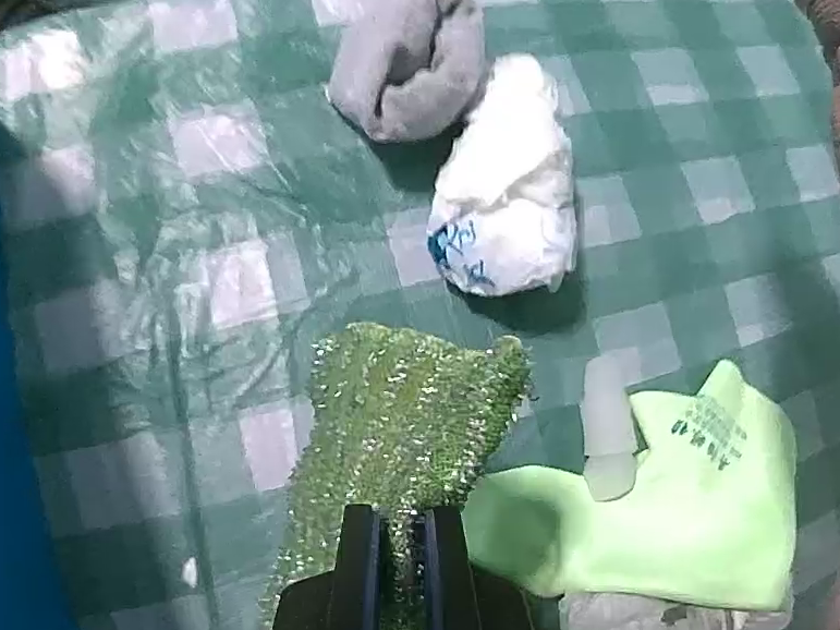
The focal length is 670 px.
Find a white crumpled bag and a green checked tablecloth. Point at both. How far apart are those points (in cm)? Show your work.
White crumpled bag: at (508, 193), depth ≈ 21.5 cm
Green checked tablecloth: at (203, 226), depth ≈ 24.1 cm
Gap across the image ≈ 11.0 cm
Depth gap = 24.1 - 21.5 = 2.6 cm
Straight-line distance = sqrt(gap across the image^2 + depth gap^2) = sqrt(11.0^2 + 2.6^2) = 11.3 cm
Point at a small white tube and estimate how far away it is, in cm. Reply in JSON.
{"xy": [611, 435], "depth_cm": 23.8}
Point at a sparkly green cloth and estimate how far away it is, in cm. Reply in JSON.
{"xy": [410, 422], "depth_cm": 14.0}
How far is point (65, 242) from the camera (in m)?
0.232
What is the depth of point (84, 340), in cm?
22.8
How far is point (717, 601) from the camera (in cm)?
20.7
